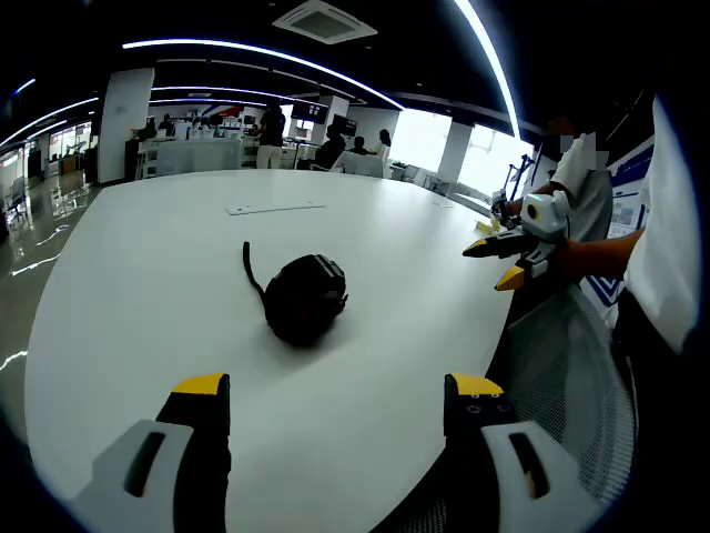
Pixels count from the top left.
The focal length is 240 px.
(1) Estimate the distance from the camera to the spot at [342, 360]. Answer in a sentence.
Solution: The camera is 241 mm from the spot at [342, 360].
(2) Please report the distance between the lens and the spot at [350, 375]. Answer in a sentence.
Solution: The depth is 225 mm.
(3) Pick the farther one: the spot at [266, 170] or the spot at [182, 235]. Tell me briefly.
Solution: Probably the spot at [266, 170].
(4) Report the point-to-point distance between the spot at [316, 466] and the spot at [350, 375]. Tell me briefly.
Solution: ~104 mm
(5) What's the spatial distance between the spot at [521, 268] and the spot at [266, 170]? Tell me briefly.
Solution: About 1184 mm.
(6) Tell me the distance from the camera to the spot at [338, 123]. Tell me briefly.
Solution: 3549 mm from the camera.
(7) What's the camera depth reading for the spot at [521, 268]? Tell me briefly.
Solution: 270 mm from the camera.
